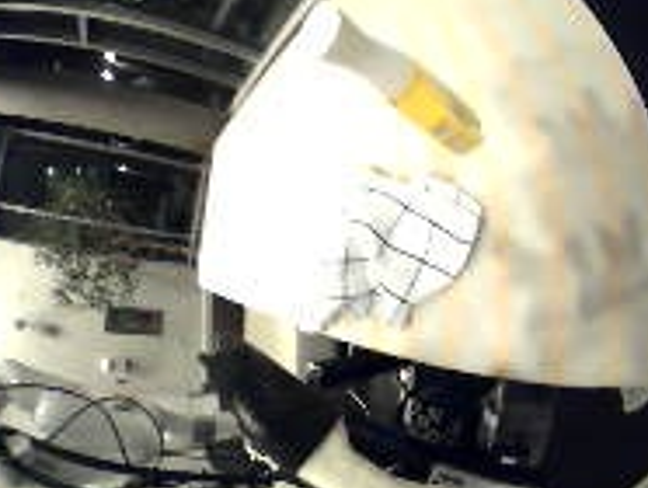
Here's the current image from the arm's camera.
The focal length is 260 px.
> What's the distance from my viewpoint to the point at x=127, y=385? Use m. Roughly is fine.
2.31 m.
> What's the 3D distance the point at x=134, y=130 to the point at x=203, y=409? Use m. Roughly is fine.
2.90 m.
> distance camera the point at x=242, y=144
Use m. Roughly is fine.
1.07 m.
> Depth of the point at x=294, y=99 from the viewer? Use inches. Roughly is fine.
29 in.
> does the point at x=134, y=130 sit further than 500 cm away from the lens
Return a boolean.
False
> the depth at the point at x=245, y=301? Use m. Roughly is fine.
0.82 m.
